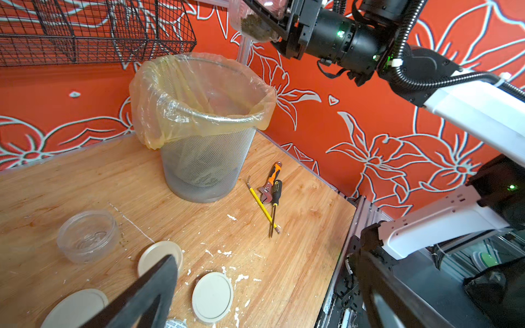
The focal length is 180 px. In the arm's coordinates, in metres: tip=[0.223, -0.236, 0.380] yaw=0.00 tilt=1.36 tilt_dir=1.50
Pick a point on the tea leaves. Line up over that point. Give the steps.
Tea leaves: at (256, 26)
Spot straight below the gripper: below the picture
Offset right in the picture ≈ -0.033 m
Offset up in the picture ≈ 0.303 m
Picture right, in the arm's axes = (cos(yaw), sin(yaw)) = (cos(0.00), sin(0.00)) = (1.000, 0.000)
Picture up, in the arm's axes = (-sin(yaw), cos(yaw)) = (0.000, 1.000)
Move = offset right · picture right + offset up · picture up = -0.033 · (1.000, 0.000) + 0.303 · (0.000, 1.000) = (-0.033, 0.303) m
Target = tip + move = (0.223, -0.236) + (-0.033, 0.303) = (0.190, 0.067) m
Length of the move = √((-0.033)² + 0.303²) = 0.305 m
Lined up to begin with (within 0.02 m)? 0.305 ≥ 0.02, so no
